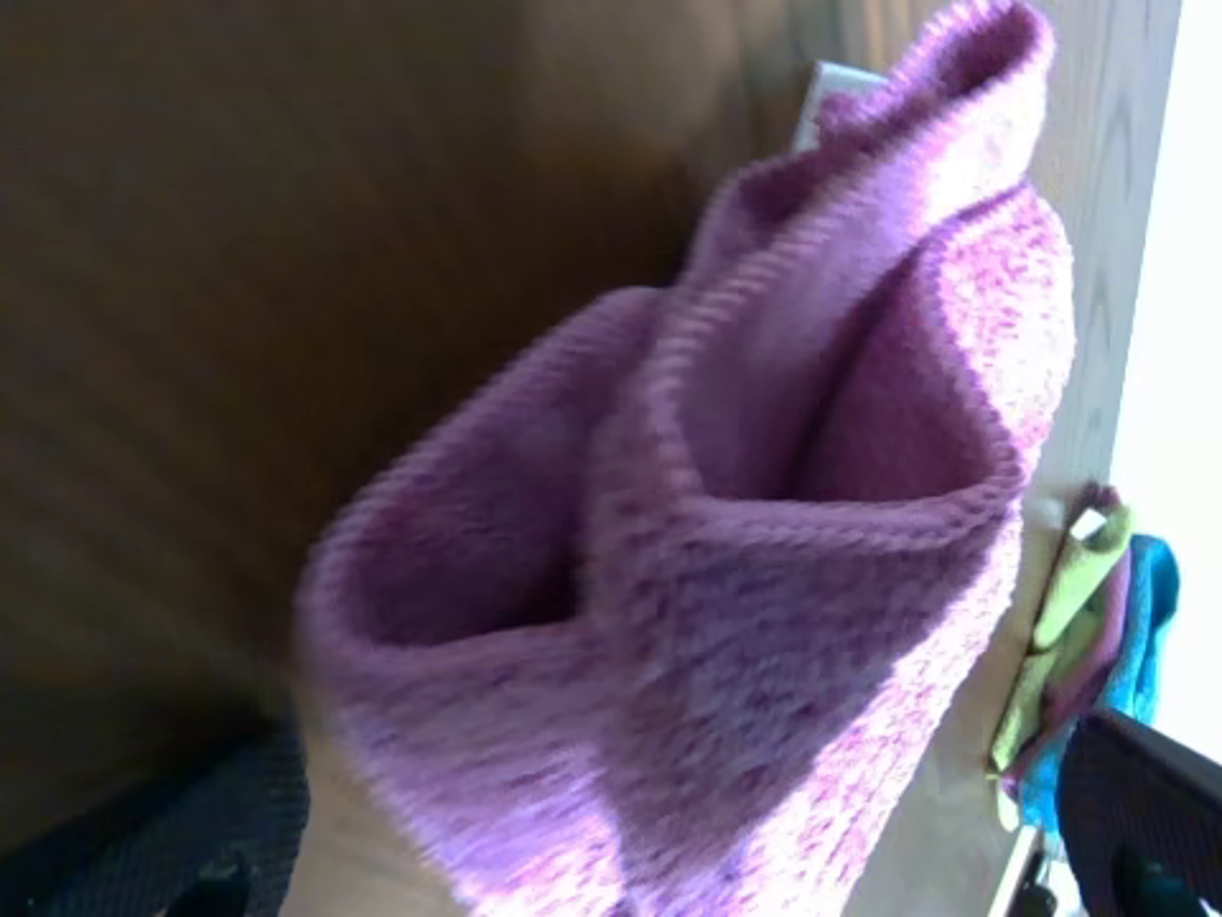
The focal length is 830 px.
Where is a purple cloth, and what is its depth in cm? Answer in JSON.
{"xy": [653, 594], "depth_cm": 7.4}
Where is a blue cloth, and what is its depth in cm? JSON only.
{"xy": [1151, 597], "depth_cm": 59.1}
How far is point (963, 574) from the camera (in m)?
0.08
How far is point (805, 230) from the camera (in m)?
0.09
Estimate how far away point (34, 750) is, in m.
0.08
